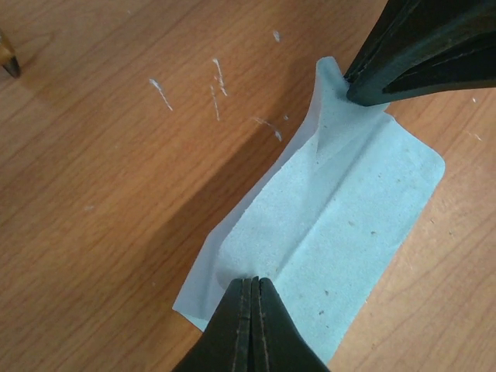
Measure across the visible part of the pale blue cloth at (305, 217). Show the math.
Actual size ≈ 7.3 cm
Edge pixels: (255, 186), (386, 267)
Size in pixels = √((386 - 255)² + (267 - 186)²) = 154 px
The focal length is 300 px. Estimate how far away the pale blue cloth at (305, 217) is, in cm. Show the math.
Distance from the camera = focal length · actual size / size in pixels = 300 · 7.3 / 154 = 14.2 cm
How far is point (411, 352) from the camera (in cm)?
13.7
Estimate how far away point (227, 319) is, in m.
0.067
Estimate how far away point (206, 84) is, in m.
0.149
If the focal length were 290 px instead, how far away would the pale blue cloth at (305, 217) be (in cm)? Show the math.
Distance from the camera = focal length · actual size / size in pixels = 290 · 7.3 / 154 = 13.7 cm
